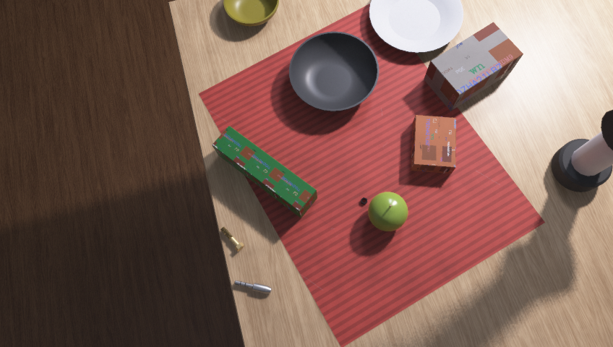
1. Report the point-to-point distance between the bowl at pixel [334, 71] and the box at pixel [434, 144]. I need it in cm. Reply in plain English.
Approximately 21.6 centimetres.
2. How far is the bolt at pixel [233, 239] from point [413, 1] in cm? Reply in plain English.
Approximately 53.1 centimetres.
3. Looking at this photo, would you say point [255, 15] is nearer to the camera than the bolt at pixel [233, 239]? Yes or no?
No.
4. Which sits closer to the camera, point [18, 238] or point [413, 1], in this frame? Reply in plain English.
That would be point [413, 1].
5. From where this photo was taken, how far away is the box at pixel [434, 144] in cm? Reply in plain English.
The box at pixel [434, 144] sits about 74.8 centimetres away.
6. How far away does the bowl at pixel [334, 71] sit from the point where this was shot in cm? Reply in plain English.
About 82.8 centimetres.
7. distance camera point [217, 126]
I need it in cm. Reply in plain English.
Somewhere near 81.1 centimetres.
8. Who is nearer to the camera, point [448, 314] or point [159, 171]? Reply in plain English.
Point [448, 314].
